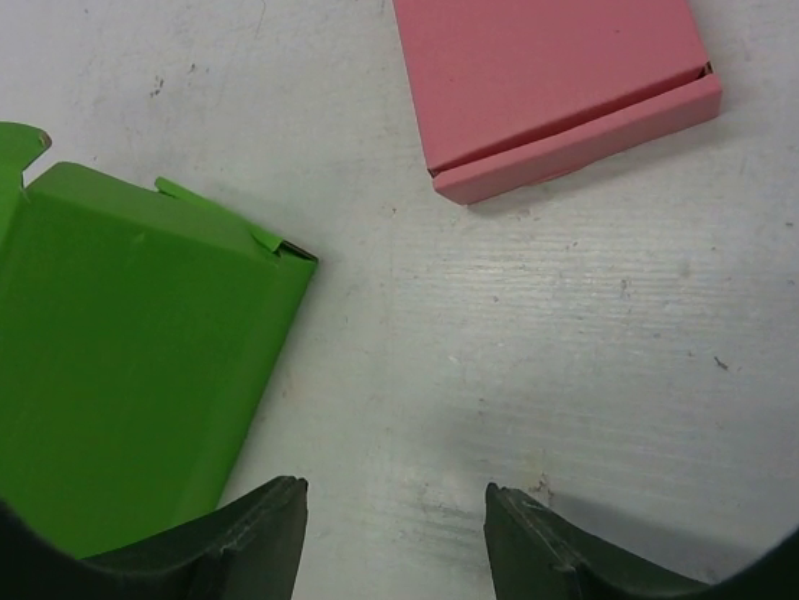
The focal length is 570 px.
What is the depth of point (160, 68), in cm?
28.8
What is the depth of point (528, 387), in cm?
17.2
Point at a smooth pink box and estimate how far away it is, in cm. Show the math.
Position in the image: (557, 55)
Endpoints: (408, 67), (688, 10)
Size in pixels = sqrt((688 - 408)**2 + (67 - 10)**2) = 286 px
Actual size ~ 7.9 cm
Depth = focal length * actual size / size in pixels = 570 * 7.9 / 286 = 15.7 cm
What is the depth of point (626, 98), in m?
0.146
